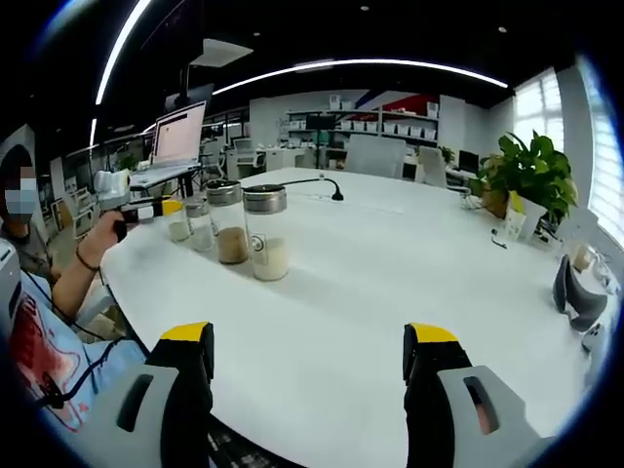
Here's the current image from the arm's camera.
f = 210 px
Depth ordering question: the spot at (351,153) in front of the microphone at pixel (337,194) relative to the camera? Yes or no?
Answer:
No
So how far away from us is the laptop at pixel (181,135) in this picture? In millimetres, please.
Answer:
Estimated at 627 mm.
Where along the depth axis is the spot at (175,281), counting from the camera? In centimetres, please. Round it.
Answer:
26 cm.
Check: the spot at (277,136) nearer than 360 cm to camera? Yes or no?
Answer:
No
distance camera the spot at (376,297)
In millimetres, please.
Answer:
About 250 mm from the camera.
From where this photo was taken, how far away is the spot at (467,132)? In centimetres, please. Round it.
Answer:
I'd estimate 336 cm.
